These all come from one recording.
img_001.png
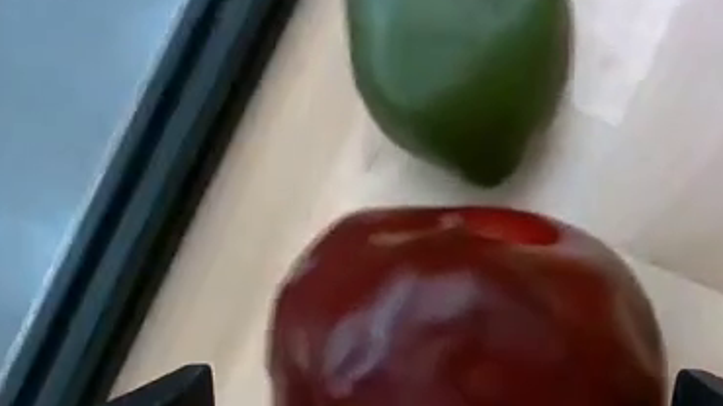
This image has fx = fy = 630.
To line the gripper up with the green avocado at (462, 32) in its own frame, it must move 2 inches up.
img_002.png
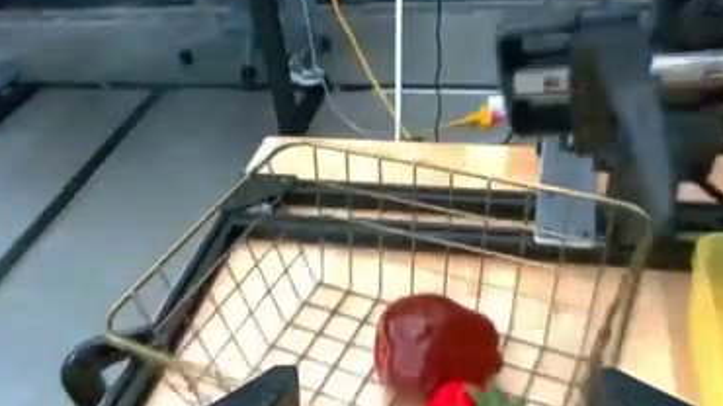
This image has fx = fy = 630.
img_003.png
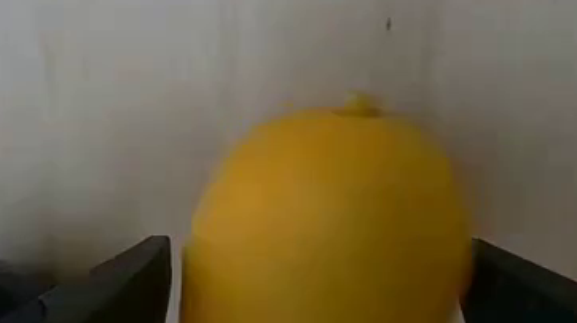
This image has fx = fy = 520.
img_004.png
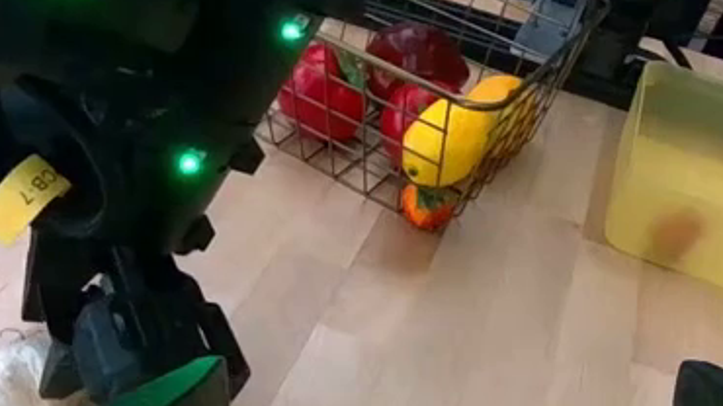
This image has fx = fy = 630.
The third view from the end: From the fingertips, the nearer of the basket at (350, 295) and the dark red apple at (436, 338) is the dark red apple.
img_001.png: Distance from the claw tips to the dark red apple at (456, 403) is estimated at 1 inch.
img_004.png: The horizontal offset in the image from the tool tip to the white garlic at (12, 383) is 7 inches to the left.
